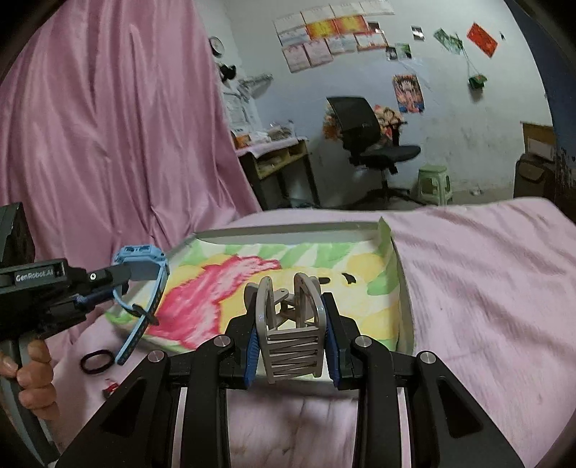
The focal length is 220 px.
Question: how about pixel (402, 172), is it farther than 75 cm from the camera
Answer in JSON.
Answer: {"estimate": true}

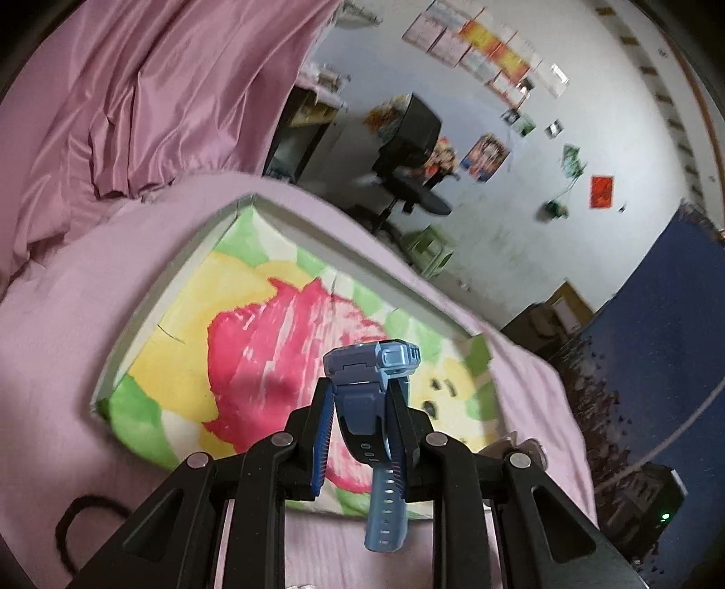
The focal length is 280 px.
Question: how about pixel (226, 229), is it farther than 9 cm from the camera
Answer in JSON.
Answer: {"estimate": true}

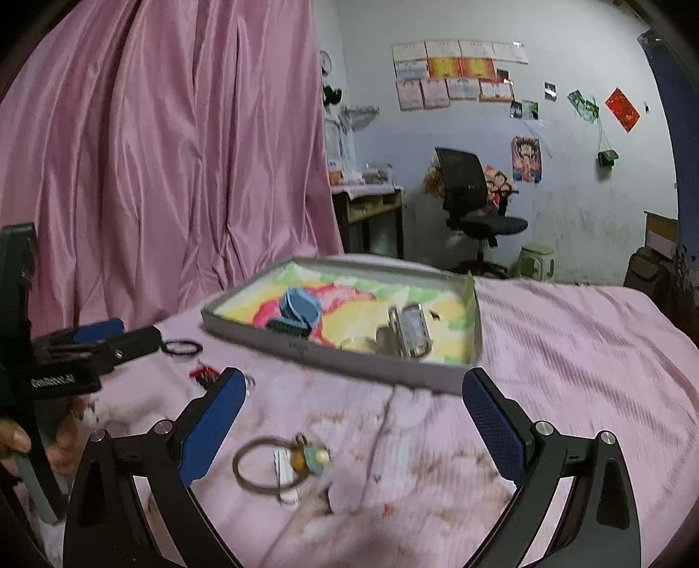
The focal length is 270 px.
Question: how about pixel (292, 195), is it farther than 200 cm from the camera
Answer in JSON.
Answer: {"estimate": false}

